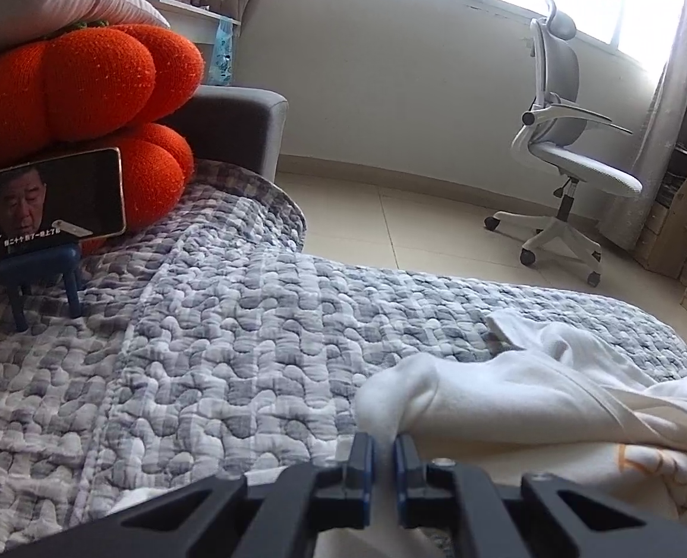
### When you look at this photo, can you tell me which of the two, pixel column 381, row 43 or pixel column 97, row 346, is positioned farther away from the camera that took it?
pixel column 381, row 43

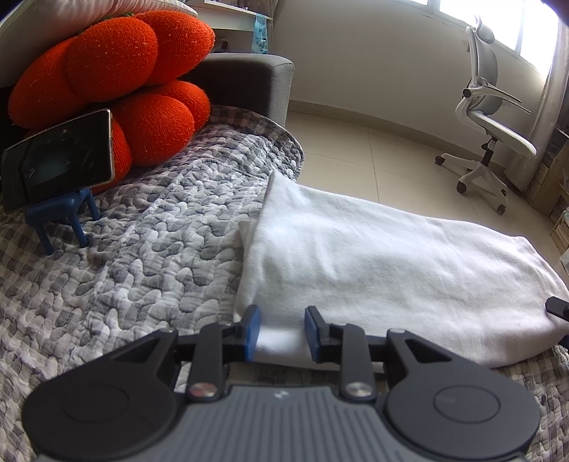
### When you look at this photo, can you tell me which of the two, pixel column 271, row 346 or pixel column 484, row 300, is positioned farther away from the camera that took it?
pixel column 484, row 300

